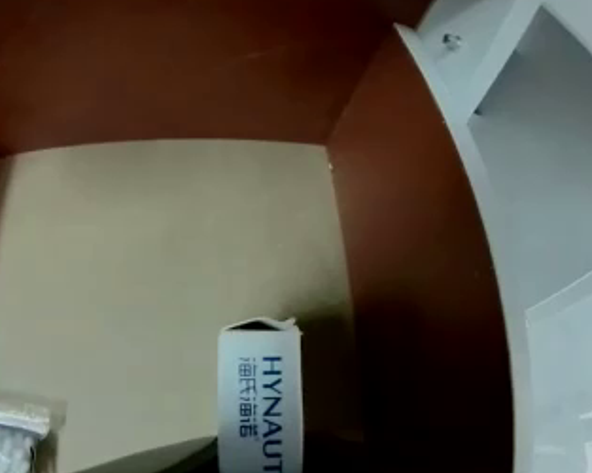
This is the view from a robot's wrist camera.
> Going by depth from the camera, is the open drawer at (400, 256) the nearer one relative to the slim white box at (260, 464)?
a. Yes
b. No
b. No
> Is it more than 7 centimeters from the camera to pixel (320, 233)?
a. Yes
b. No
a. Yes
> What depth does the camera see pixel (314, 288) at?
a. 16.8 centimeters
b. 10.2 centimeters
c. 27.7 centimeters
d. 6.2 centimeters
a. 16.8 centimeters
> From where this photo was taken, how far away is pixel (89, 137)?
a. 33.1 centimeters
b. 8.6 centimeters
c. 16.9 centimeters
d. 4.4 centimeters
c. 16.9 centimeters
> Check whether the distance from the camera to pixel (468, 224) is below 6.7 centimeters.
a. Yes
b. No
b. No
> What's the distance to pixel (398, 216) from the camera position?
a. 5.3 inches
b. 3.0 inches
a. 5.3 inches
